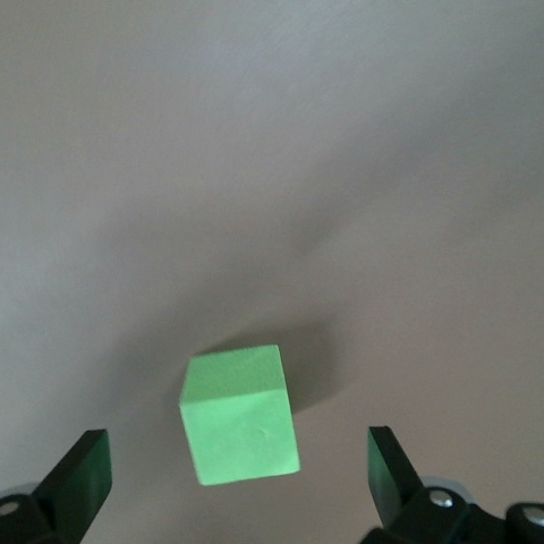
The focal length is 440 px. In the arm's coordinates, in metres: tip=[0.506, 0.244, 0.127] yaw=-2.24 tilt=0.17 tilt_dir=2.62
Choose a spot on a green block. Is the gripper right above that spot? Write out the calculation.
Green block: pixel (240, 414)
Where the gripper would land: (245, 313)
Offset right in the image ≈ -0.002 m
Offset up in the image ≈ -0.028 m
Image right, in the arm's axes = (cos(yaw), sin(yaw)) = (cos(-2.24), sin(-2.24)) = (-0.620, -0.784)
Image up, in the arm's axes = (-sin(yaw), cos(yaw)) = (0.784, -0.620)
Move = offset right × image right + offset up × image up = -0.002 × (-0.620, -0.784) + (-0.028) × (0.784, -0.620) = (-0.021, 0.019) m
New position = tip + move = (0.506, 0.244) + (-0.021, 0.019) = (0.485, 0.263) m
Length of the move = √((-0.021)² + 0.019²) = 0.028 m
Lined up (within 0.02 m)? 0.028 ≥ 0.02, so no
